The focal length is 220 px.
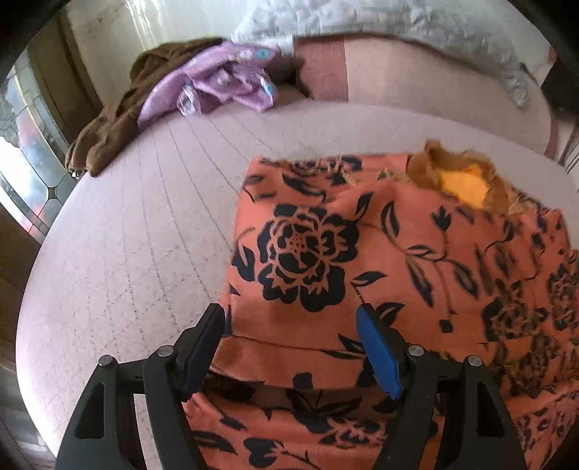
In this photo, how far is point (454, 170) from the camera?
0.619 feet

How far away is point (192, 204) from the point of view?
206 millimetres

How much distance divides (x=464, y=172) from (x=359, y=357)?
0.236 m

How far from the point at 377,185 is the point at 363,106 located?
0.254 m

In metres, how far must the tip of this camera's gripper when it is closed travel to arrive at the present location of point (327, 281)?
0.029

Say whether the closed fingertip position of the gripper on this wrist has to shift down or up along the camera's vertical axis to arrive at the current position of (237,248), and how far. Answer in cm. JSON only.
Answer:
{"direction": "up", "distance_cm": 3.6}

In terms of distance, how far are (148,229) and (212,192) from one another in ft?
0.259

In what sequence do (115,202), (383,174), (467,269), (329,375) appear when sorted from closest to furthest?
(329,375)
(467,269)
(383,174)
(115,202)

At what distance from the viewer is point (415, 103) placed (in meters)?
0.308

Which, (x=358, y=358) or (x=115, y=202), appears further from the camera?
(x=115, y=202)

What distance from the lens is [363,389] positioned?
4.24 inches

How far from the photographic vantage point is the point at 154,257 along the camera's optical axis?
0.176 metres

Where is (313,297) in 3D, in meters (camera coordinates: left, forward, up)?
(-0.015, 0.127, -0.027)

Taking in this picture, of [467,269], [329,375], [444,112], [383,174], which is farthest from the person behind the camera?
[444,112]

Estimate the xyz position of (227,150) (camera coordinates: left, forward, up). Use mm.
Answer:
(76, 252, 125)

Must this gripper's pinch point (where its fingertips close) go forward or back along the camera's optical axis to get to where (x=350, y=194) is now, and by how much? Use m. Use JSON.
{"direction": "forward", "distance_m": 0.025}

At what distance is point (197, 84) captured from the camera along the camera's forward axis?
0.850 ft

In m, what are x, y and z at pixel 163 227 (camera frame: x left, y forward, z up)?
(0.123, 0.194, 0.022)

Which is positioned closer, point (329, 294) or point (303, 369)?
point (303, 369)

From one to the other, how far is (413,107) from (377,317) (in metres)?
0.428

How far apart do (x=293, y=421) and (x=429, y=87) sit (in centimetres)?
50.9

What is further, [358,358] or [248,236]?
[248,236]

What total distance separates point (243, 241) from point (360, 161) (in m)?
0.141

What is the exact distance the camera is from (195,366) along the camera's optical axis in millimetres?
71

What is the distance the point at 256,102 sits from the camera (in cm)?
28.9

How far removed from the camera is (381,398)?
10.3 cm

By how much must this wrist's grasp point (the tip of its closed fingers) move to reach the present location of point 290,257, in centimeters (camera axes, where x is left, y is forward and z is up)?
(-0.1, 0.2, 3.0)
